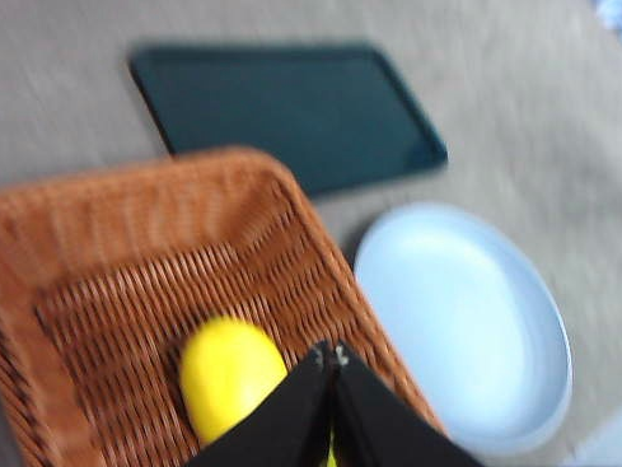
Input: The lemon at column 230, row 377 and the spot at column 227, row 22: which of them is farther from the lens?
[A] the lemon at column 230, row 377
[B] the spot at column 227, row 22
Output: B
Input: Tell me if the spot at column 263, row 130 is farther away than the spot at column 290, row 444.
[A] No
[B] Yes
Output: B
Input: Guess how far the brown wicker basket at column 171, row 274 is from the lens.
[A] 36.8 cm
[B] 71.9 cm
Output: A
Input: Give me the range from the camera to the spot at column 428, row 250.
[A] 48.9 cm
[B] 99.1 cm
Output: A
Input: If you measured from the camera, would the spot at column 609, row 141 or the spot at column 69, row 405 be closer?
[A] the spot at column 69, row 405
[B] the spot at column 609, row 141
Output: A
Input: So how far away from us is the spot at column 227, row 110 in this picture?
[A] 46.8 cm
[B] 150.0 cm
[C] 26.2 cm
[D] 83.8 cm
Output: A
